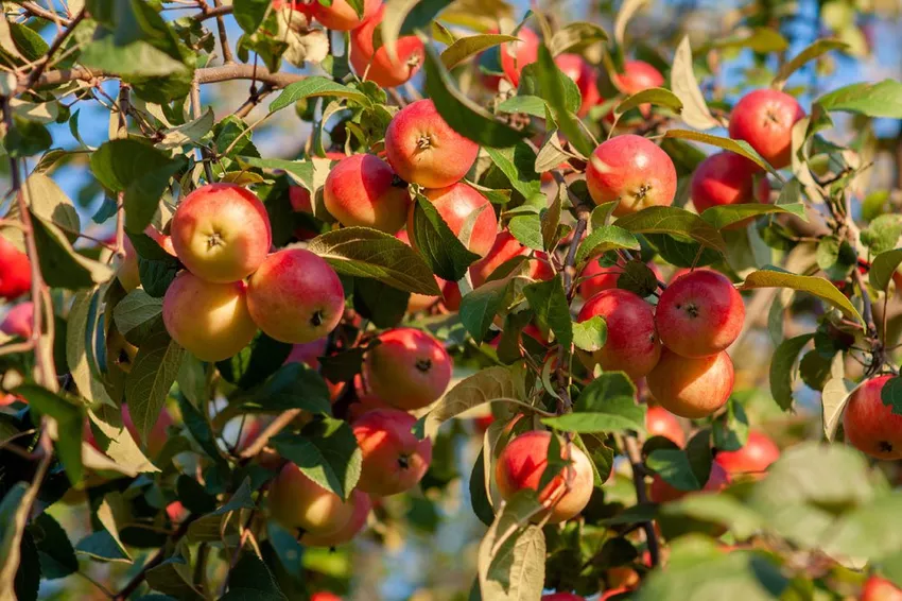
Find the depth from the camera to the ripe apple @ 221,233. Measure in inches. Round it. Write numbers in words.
twenty-nine inches
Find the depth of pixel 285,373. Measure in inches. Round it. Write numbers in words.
thirty-seven inches
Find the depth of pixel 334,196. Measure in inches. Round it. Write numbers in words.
thirty-two inches
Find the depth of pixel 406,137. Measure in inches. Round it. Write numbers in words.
thirty-one inches
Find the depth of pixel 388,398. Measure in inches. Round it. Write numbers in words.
thirty-nine inches
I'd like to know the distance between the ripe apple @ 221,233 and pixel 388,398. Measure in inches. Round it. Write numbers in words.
eleven inches
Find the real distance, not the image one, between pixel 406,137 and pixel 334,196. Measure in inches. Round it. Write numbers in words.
two inches
